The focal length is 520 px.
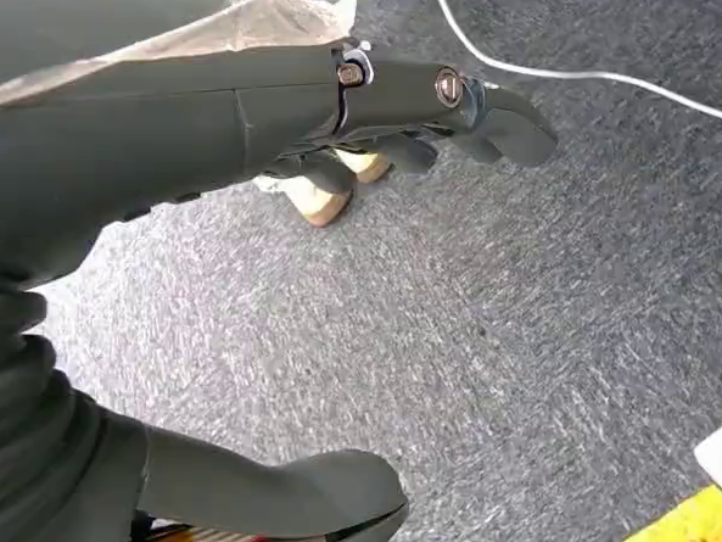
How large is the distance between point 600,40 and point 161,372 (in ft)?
3.280

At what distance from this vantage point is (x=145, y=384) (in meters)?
1.103

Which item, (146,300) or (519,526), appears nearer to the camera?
(519,526)

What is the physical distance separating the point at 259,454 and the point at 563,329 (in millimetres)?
516

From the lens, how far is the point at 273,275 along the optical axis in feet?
3.288

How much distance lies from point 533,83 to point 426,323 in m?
0.420

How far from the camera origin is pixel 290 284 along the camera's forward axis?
3.160 feet

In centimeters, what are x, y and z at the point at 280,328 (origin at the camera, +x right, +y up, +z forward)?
(-13.9, -10.1, 93.3)

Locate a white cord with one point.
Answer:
[660,89]

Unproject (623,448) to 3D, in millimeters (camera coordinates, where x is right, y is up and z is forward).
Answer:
(285, -193, 537)

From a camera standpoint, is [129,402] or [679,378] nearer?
[679,378]

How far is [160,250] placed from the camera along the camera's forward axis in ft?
4.208

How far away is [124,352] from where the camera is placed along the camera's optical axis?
119.7 centimetres

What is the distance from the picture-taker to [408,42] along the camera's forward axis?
3.420 ft

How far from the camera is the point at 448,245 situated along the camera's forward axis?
78.6 centimetres

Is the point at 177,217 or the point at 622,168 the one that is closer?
the point at 622,168

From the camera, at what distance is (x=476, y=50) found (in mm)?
919

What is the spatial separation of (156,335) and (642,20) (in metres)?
1.073
